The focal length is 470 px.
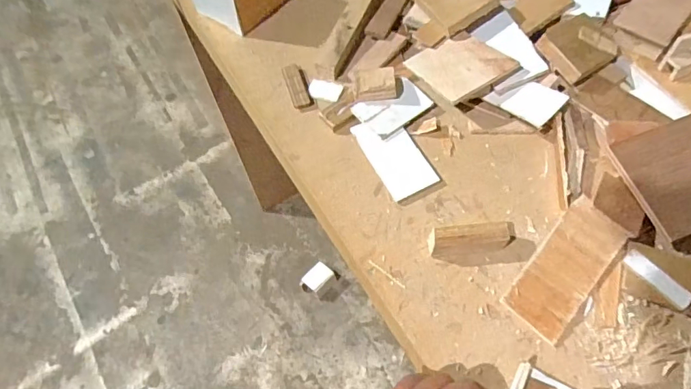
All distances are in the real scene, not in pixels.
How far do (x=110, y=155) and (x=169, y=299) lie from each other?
21.34 inches

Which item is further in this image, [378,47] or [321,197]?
[378,47]

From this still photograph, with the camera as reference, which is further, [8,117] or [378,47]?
[8,117]

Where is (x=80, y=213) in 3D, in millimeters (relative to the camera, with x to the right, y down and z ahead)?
(-797, 57, 1422)

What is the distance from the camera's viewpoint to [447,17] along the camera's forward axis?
0.53m

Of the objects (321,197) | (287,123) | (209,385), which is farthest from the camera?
(209,385)

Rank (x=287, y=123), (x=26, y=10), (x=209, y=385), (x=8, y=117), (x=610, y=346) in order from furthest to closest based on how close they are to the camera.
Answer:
(x=26, y=10)
(x=8, y=117)
(x=209, y=385)
(x=287, y=123)
(x=610, y=346)

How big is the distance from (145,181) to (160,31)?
64.0 cm

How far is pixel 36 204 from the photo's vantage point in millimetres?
1430

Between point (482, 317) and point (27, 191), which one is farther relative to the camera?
point (27, 191)

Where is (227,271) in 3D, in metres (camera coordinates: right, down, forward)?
(-0.330, 0.215, 1.323)

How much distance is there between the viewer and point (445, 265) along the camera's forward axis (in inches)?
16.99

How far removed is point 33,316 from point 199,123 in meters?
0.73

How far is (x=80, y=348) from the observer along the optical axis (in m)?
1.24

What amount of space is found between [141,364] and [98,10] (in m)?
1.37

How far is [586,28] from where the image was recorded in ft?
1.65

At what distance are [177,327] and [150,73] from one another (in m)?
0.94

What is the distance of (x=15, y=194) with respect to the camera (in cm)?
143.6

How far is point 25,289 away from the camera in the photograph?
1.31m

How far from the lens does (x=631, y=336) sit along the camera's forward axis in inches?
15.27

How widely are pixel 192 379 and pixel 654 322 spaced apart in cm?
108.5

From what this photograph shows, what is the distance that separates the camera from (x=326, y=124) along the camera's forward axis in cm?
50.8

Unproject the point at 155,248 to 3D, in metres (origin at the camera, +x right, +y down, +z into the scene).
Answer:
(-0.553, 0.156, 1.372)
